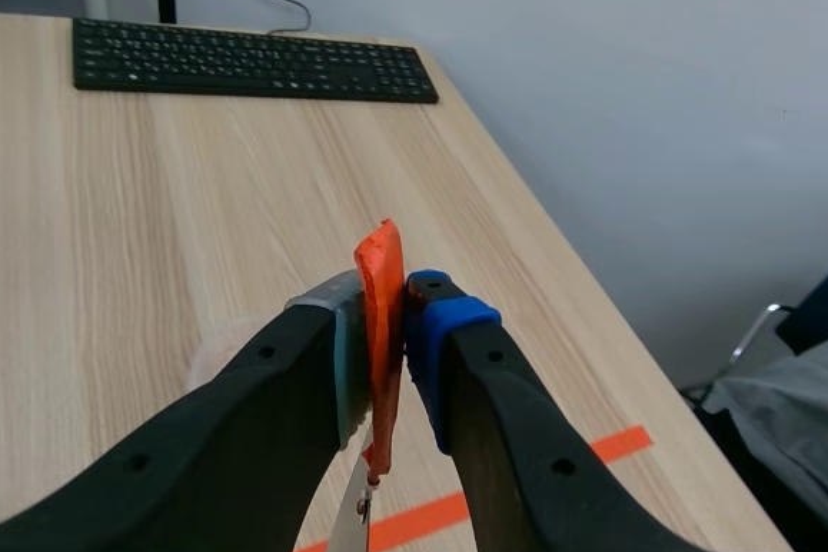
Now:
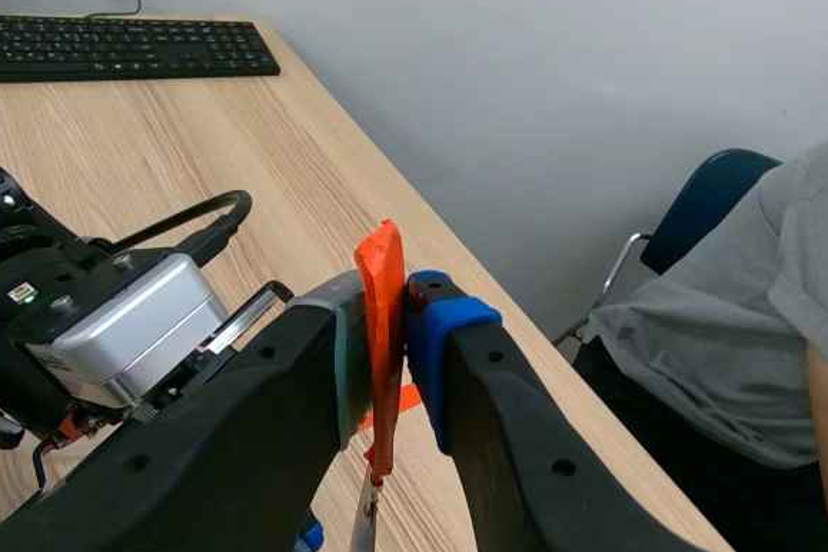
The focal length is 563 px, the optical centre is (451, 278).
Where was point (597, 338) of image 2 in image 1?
[725, 411]
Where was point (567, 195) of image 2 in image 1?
[701, 250]
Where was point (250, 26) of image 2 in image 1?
[413, 52]
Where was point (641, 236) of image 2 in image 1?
[781, 308]
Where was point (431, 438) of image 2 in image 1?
hidden
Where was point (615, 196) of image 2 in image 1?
[755, 258]
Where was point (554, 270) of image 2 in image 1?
[672, 323]
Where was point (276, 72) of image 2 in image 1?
[434, 100]
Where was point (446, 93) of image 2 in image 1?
[594, 134]
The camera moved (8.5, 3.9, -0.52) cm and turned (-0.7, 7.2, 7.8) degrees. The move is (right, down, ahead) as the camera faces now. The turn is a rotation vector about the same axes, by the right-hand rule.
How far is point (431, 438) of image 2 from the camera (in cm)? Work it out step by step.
Match in image 1: hidden, so can't triangulate
Estimated depth ≈ 43.6 cm
